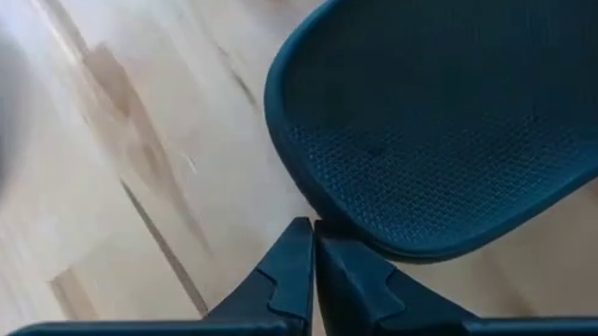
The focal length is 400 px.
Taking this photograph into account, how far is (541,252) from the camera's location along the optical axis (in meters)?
0.119

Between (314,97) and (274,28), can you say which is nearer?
(314,97)

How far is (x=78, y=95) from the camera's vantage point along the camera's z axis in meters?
0.147

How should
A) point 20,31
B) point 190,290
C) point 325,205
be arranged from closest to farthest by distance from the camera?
point 325,205, point 190,290, point 20,31

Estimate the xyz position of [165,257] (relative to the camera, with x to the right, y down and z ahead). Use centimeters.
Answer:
(-4.6, 3.1, 13.5)

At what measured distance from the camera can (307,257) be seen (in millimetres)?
80

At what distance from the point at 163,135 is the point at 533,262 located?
0.414ft

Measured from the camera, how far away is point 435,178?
0.103m

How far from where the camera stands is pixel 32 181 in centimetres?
14.5

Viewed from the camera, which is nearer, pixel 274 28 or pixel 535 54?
pixel 535 54

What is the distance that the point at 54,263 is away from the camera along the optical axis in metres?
0.140

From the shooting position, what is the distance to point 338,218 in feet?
0.325

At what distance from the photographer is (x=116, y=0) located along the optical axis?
149mm

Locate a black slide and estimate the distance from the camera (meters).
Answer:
(482, 94), 0.110 meters

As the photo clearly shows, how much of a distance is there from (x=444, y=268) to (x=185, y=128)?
0.097 metres

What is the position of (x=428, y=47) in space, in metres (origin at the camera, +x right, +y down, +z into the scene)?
(0.036, -0.034, 0.113)

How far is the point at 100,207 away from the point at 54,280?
32 mm

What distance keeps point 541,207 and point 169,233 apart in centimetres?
11.2
